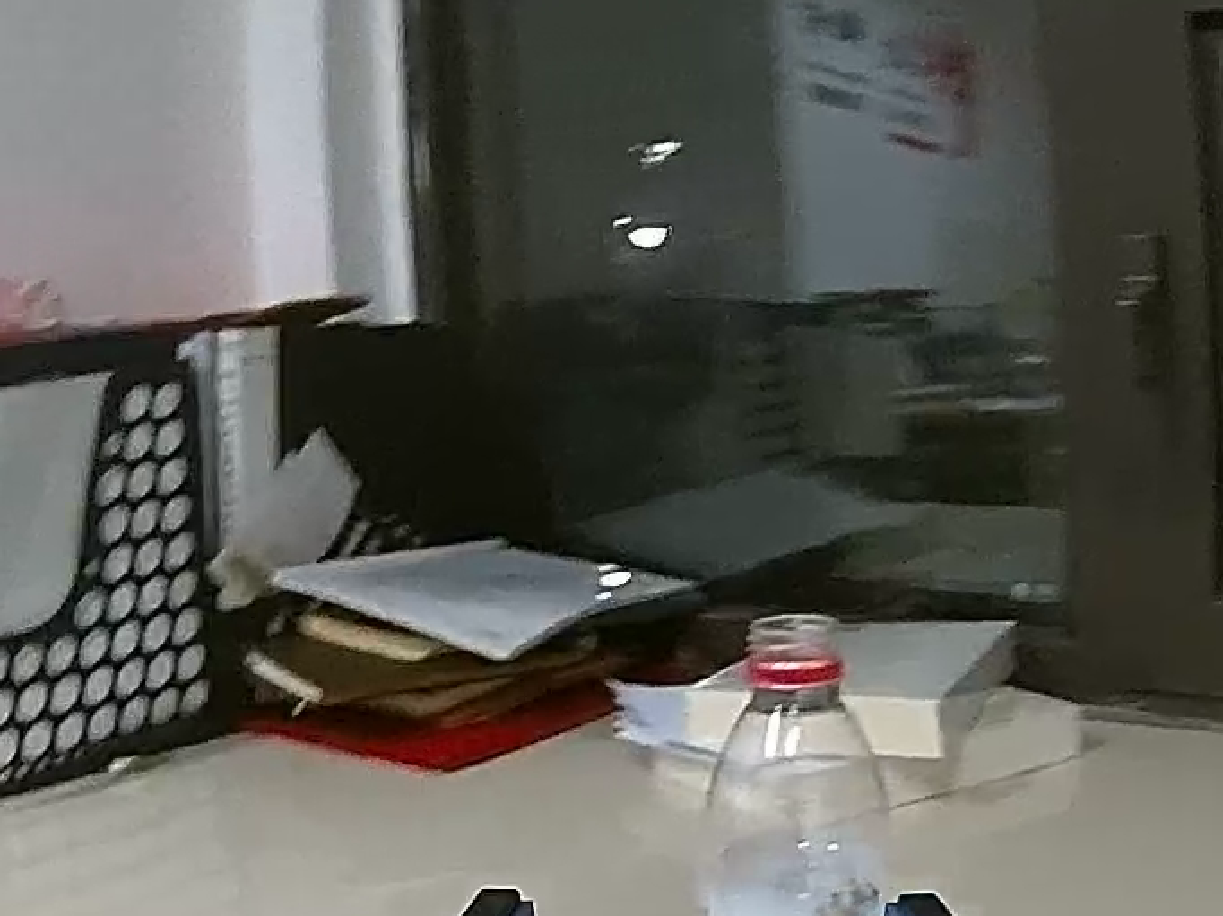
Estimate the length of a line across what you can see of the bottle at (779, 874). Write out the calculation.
Real span ≈ 5.9 cm
Opposite edges: (703, 876), (884, 873)
Span in the image = √((884 − 703)² + (876 − 873)²) = 181 px
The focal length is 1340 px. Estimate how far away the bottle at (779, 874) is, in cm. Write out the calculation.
Depth = focal length × real span ÷ span in the image = 1340 × 5.9 ÷ 181 = 43.7 cm
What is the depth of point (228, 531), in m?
0.977
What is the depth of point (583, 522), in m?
1.241
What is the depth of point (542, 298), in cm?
121.8
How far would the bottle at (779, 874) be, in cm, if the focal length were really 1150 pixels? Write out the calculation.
Depth = focal length × real span ÷ span in the image = 1150 × 5.9 ÷ 181 = 37.5 cm
